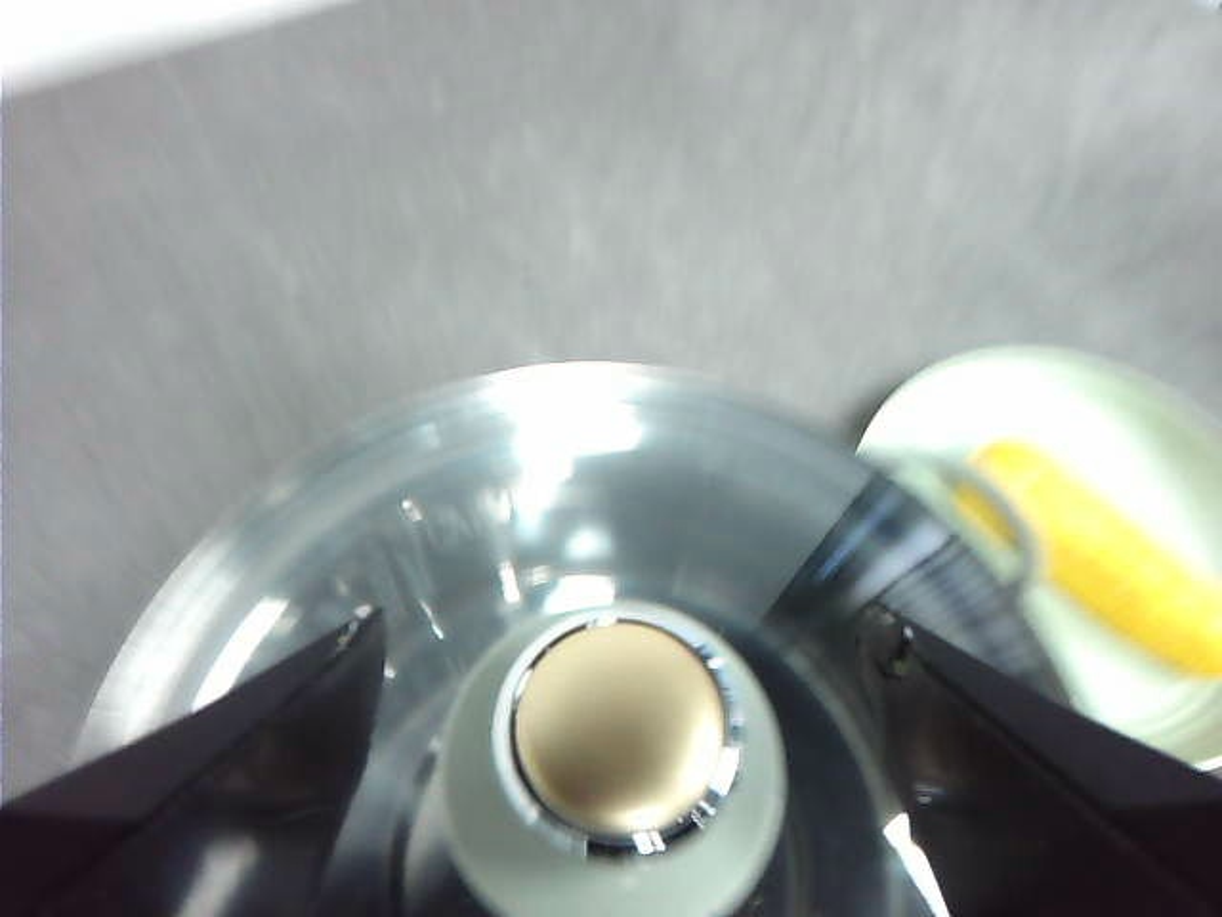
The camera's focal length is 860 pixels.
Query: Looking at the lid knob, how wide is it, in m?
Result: About 0.038 m.
